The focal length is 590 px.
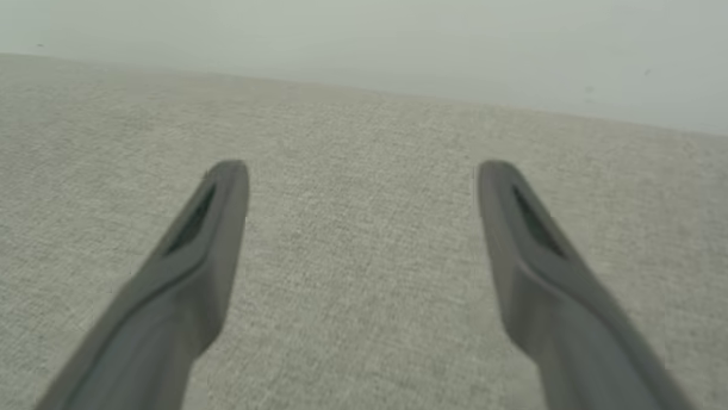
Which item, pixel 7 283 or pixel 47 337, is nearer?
pixel 47 337

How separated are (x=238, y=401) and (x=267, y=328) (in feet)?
0.086

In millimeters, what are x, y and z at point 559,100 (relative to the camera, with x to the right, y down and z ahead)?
(161, -86, 470)

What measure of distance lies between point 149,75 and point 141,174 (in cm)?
17.7

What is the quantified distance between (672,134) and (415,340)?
19.0 cm

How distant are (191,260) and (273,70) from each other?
19.94 inches

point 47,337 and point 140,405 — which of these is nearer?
point 140,405

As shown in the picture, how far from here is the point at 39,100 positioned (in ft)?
1.193

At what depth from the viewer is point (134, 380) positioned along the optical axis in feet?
0.228

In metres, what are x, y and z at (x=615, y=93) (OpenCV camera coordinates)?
(0.198, -0.088, 0.449)

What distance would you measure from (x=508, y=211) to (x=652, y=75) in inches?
15.91

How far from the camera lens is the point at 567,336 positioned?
0.245ft

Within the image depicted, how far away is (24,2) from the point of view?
663 mm

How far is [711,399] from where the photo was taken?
0.156 metres

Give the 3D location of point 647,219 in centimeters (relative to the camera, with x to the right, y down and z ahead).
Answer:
(10.8, 0.5, 22.1)

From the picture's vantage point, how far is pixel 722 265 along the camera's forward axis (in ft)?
0.647

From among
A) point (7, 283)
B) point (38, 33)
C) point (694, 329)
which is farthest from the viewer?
point (38, 33)

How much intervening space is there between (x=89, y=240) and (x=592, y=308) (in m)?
0.206

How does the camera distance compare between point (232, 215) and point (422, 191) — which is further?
point (422, 191)

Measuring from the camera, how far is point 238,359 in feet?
0.584

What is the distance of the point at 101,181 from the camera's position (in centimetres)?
26.6

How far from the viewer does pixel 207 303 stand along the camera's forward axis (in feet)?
0.275

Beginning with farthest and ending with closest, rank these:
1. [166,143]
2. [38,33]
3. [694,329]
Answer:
[38,33]
[166,143]
[694,329]
